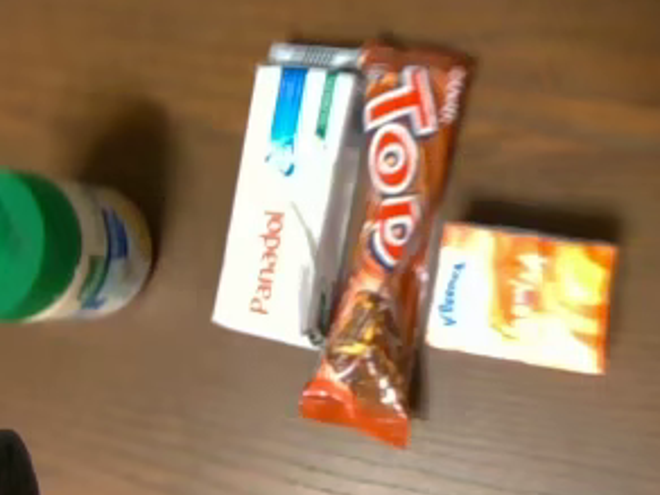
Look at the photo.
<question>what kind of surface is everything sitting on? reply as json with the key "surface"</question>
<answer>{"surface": "brown wood"}</answer>
<question>Would the white box at (x=281, y=204) be more than 10 centimeters from the camera in this shot? (Y/N)</question>
<answer>Y</answer>
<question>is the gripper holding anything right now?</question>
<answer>nothing that i can see</answer>
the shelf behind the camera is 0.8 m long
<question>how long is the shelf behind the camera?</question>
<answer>it's 0.8 m long.</answer>
<question>Any idea how far the red-brown choc bar at (x=392, y=233) is from the small orange packet at (x=530, y=294)? [cm] No need to be exact.</question>
<answer>~6 centimeters</answer>
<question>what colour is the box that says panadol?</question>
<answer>it's mostly white.</answer>
<question>What's the distance to the red-brown choc bar at (x=392, y=233) from the camera position? [cm] No need to be exact.</question>
<answer>~32 centimeters</answer>
